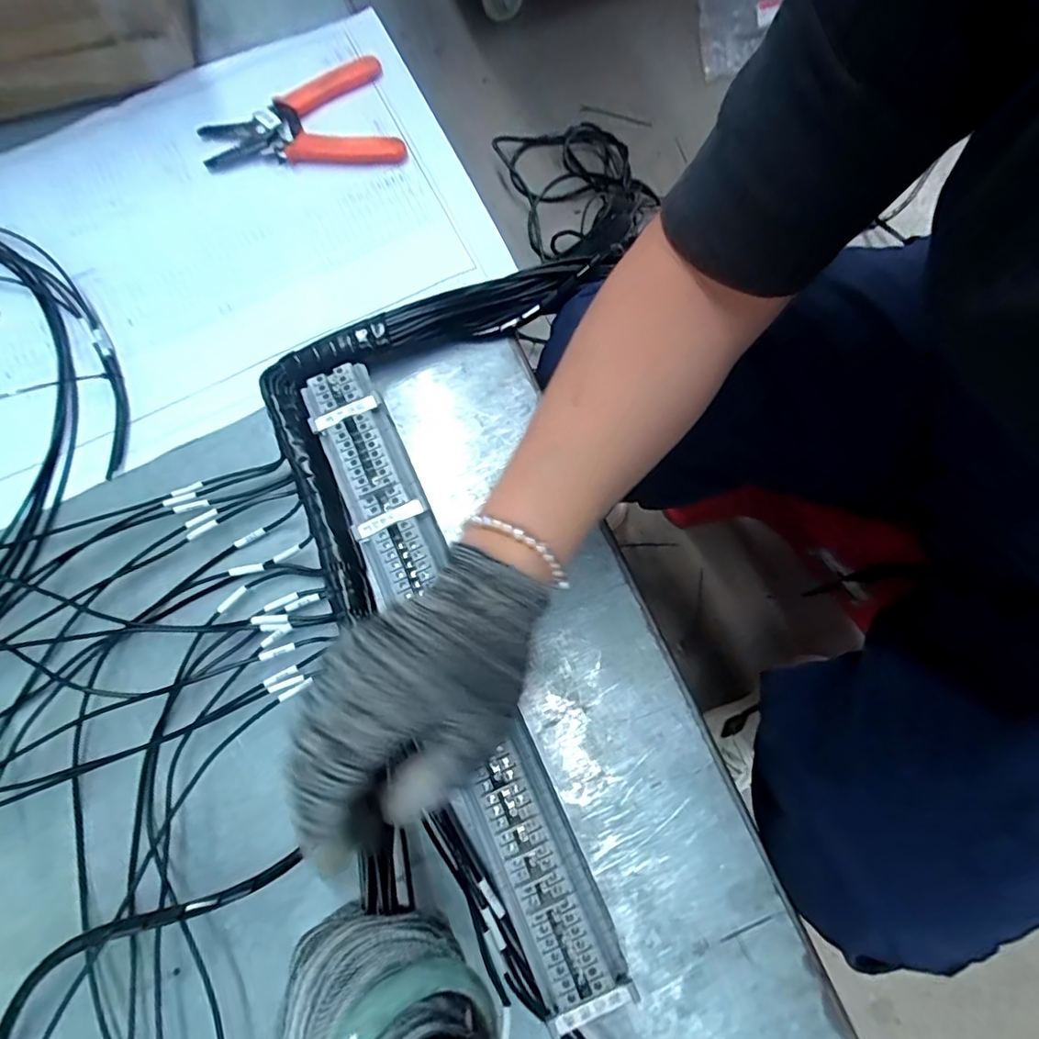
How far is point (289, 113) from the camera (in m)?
0.438
